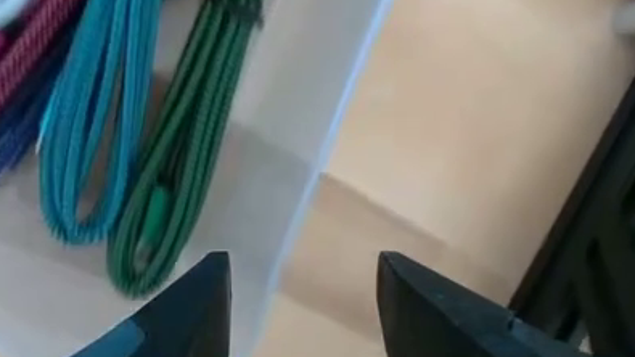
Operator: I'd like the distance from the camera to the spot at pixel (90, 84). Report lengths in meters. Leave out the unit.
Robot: 0.143
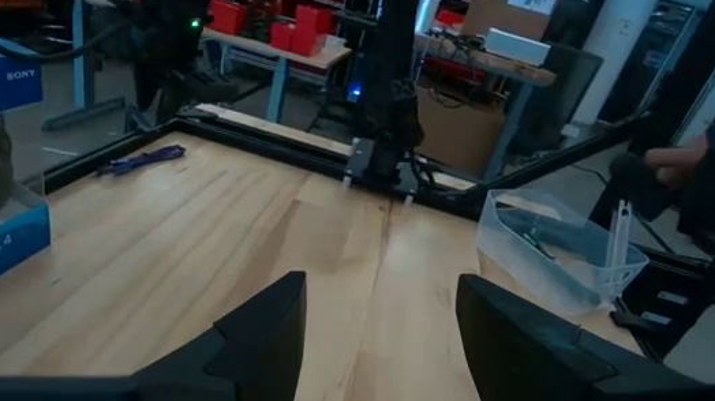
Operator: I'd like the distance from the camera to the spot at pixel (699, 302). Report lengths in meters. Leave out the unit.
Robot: 0.750
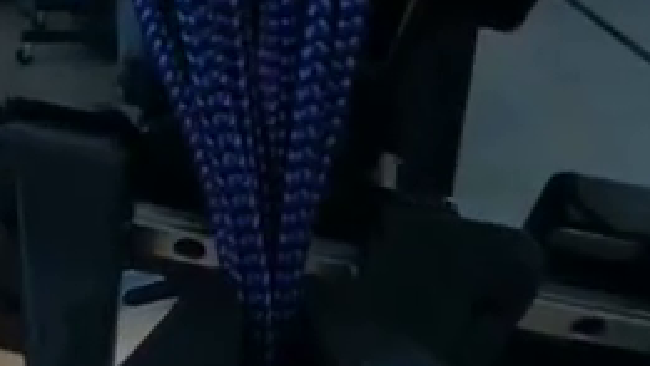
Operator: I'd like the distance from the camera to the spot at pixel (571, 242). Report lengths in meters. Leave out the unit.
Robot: 0.175
